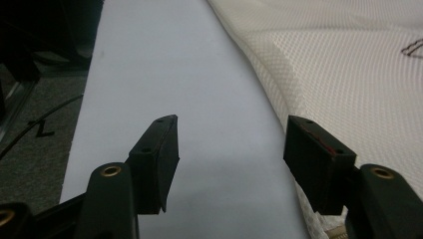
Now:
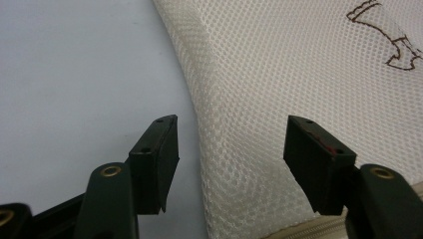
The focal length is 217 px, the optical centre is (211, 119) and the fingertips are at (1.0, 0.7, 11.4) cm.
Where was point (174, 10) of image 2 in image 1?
[255, 42]
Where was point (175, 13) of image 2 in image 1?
[256, 44]
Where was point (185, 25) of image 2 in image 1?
[266, 52]
